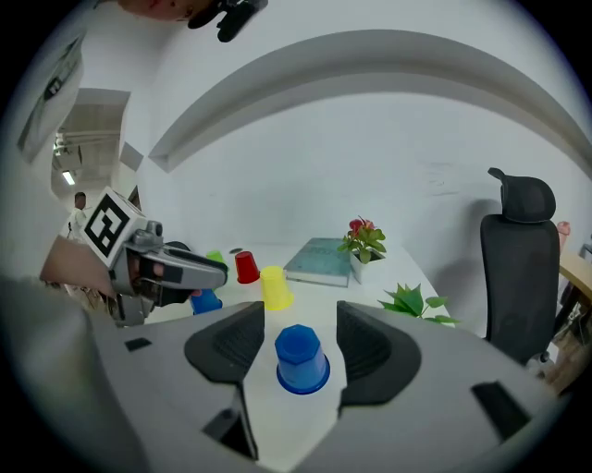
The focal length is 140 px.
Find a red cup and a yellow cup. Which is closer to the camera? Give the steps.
Red cup: pixel (247, 272), depth ≈ 37.0 cm
Yellow cup: pixel (278, 297), depth ≈ 26.9 cm
Depths: 26.9 < 37.0
Closer: yellow cup
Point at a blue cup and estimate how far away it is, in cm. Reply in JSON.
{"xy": [302, 363], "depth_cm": 10.7}
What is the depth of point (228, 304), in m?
0.294
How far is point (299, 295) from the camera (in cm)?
31.0
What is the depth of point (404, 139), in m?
0.351
